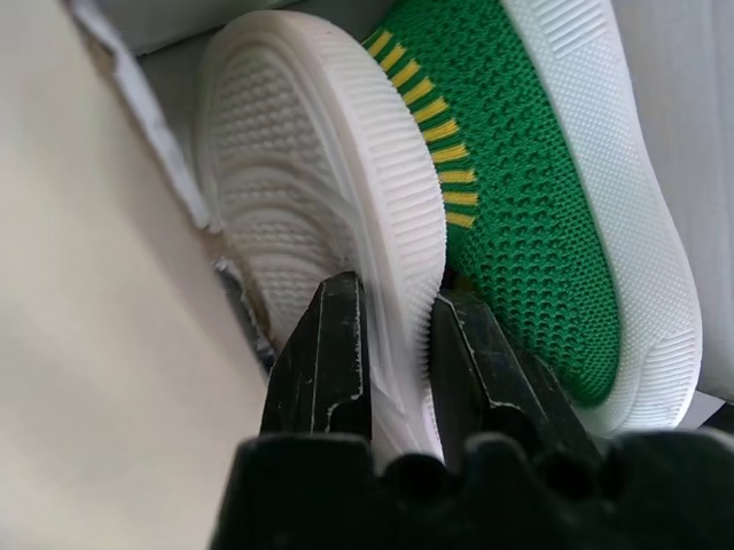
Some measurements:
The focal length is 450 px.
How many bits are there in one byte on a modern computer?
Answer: Eight bits
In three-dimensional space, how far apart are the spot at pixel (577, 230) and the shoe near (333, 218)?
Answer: Taking depth into account, the spot at pixel (577, 230) and the shoe near (333, 218) are 0.049m apart.
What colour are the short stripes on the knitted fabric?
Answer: Yellow
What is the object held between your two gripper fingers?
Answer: It is a shoe, with its pale textured sole facing you.
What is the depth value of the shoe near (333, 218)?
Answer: In this image, the depth of the shoe near (333, 218) is roughly 0.087m.
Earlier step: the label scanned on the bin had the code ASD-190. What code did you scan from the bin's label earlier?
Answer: ASD-190
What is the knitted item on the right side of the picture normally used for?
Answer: It is worn on the foot to protect it and keep it comfortable while walking.
